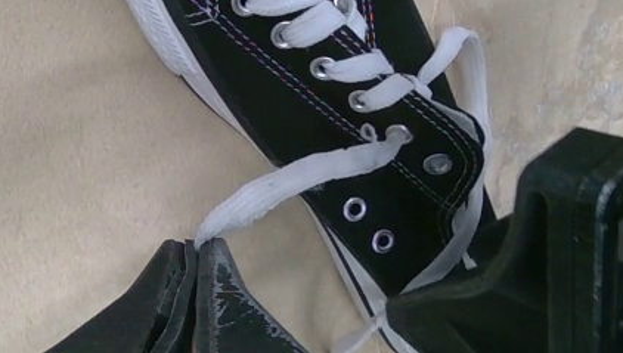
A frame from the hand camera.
Prompt: does the surface at (294, 294) sit further than 0.37 m away from the lens
Response: No.

Prompt: How far would I have to move to get from the surface at (34, 118) to the surface at (495, 92) in a straight line, in metres? Number only.
Response: 0.201

Prompt: Quick one: depth of the black sneaker @ (316, 53), in metres? Number only.
Response: 0.198

